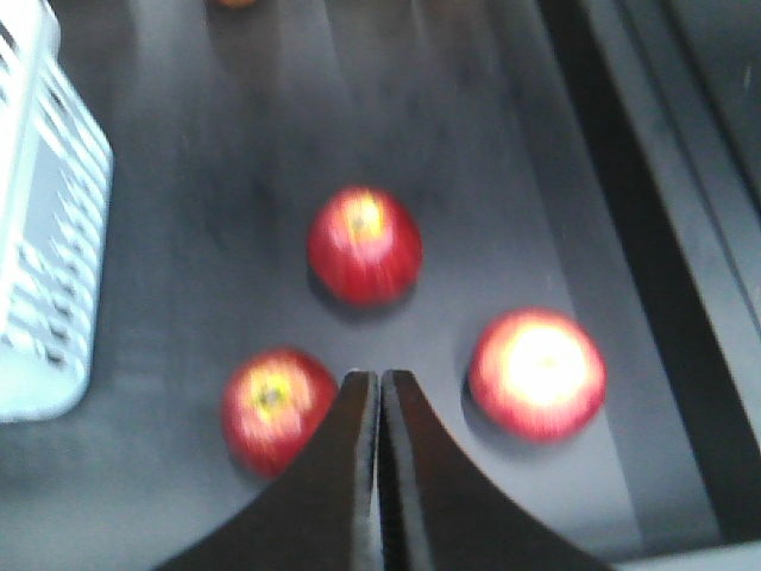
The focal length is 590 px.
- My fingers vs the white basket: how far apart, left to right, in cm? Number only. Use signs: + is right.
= -19.3
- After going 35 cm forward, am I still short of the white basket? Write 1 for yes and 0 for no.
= 0
